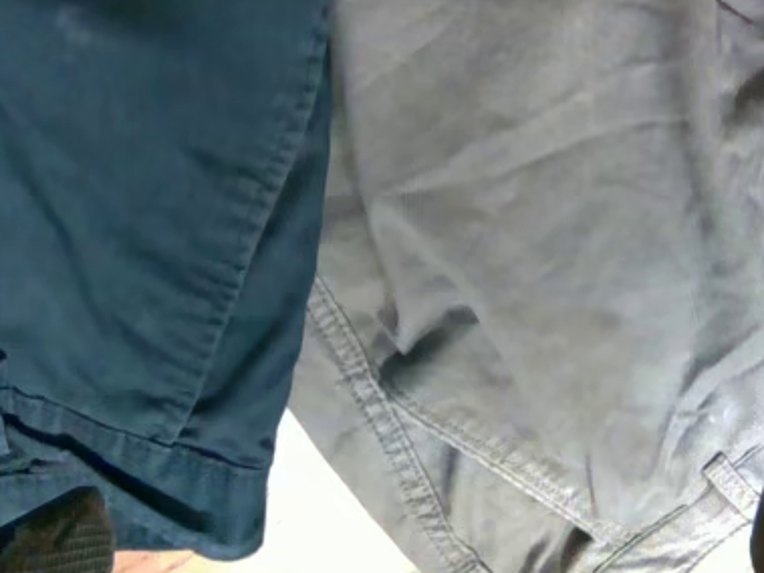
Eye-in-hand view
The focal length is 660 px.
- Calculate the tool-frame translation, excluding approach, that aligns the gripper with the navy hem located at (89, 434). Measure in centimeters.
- 10.8cm to the left, then 5.6cm down.
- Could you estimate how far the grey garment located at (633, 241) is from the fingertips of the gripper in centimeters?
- 14.5cm.
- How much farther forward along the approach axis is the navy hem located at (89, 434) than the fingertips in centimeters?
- 9.9cm.
